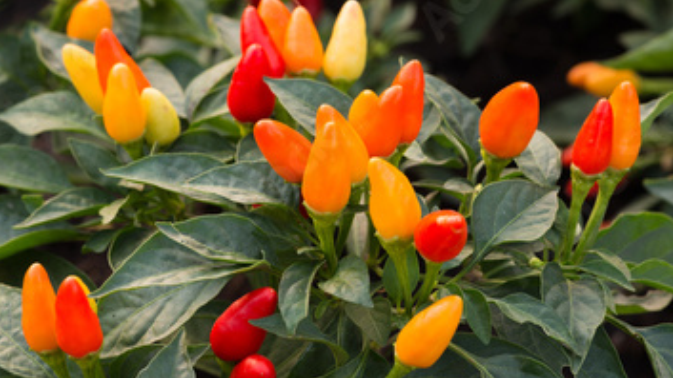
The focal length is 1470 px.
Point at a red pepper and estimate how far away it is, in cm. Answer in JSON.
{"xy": [250, 86], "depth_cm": 43.2}
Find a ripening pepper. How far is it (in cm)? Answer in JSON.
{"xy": [326, 174], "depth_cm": 38.9}
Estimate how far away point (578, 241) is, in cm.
43.1
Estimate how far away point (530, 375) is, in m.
0.407
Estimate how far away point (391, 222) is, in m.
0.392
